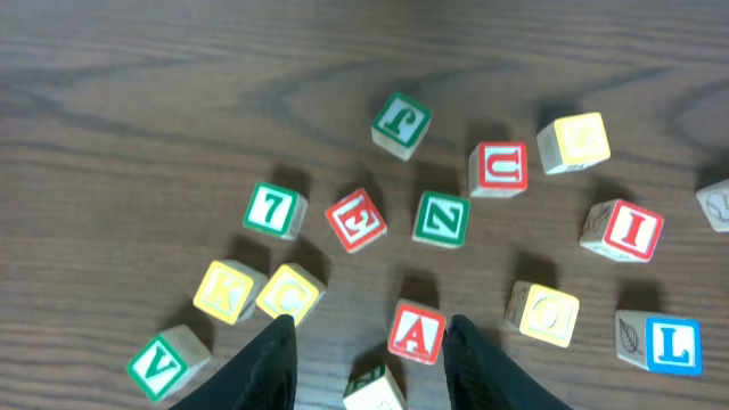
Answer up or down. In the frame, which way is the yellow cube at 289,296 from the block at 573,144?
down
gripper needs to line up with the block at 573,144. which way should it move sideways, left or right?
right
Name the horizontal side of the yellow cube at 289,296, as seen in the picture, where the gripper is.
right
